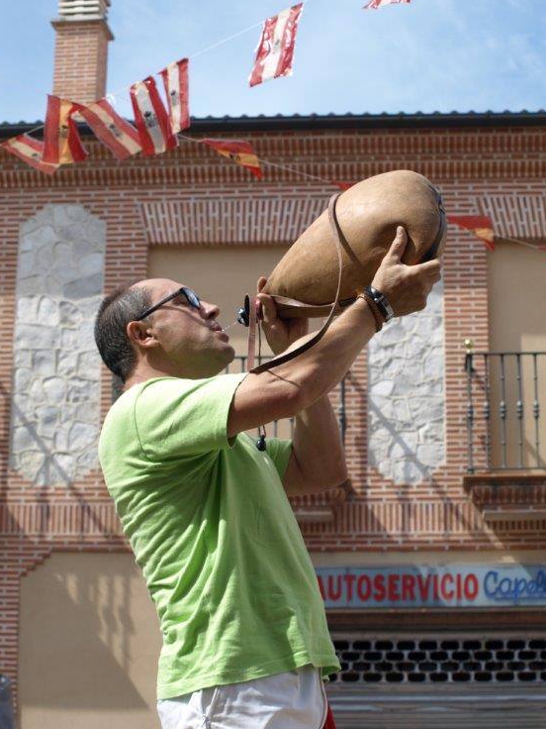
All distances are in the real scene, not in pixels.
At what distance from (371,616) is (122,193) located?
5020mm

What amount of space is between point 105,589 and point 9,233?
3827mm

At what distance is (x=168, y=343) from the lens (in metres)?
3.43

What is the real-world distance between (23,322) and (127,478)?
10.3 m

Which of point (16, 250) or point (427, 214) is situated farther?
point (16, 250)

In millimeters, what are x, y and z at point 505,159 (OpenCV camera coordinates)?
(2399, -2103, 13291)

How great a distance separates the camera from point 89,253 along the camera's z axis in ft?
43.7

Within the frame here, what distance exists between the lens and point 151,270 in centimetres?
1334

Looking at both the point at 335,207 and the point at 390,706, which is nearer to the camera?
the point at 335,207

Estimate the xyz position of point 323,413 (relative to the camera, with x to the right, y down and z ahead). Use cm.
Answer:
(15, 14, 369)

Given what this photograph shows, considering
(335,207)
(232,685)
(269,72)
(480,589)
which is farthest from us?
(480,589)

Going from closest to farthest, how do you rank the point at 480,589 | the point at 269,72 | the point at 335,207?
the point at 335,207, the point at 269,72, the point at 480,589

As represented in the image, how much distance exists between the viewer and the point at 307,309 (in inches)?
139

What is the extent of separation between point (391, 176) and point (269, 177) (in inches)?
396

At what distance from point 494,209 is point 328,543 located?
3.80m

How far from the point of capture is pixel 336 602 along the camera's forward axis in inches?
488

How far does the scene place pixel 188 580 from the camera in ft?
10.1

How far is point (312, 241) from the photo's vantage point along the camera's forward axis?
3514 millimetres

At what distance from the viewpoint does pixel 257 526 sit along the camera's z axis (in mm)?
3138

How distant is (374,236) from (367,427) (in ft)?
31.0

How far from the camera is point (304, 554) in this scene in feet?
10.6

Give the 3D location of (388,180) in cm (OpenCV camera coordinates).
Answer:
(31, -49, 344)

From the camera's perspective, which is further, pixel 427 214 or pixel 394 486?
pixel 394 486
